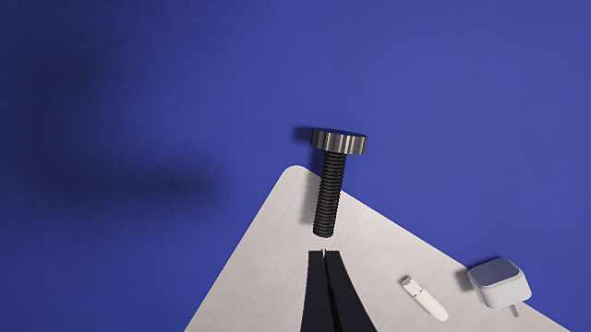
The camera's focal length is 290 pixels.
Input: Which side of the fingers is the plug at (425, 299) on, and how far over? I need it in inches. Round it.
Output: Right: 4 inches
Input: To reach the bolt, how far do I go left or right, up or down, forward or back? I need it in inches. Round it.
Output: Right: 1 inch, then up: 0 inches, then forward: 5 inches
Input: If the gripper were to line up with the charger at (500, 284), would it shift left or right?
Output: Right
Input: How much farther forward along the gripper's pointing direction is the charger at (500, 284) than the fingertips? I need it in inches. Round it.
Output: 5 inches
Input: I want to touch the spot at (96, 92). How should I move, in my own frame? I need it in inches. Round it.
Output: Left: 8 inches, then up: 3 inches, then forward: 7 inches
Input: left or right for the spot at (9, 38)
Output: Left
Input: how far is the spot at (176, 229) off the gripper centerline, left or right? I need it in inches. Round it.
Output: Left: 6 inches
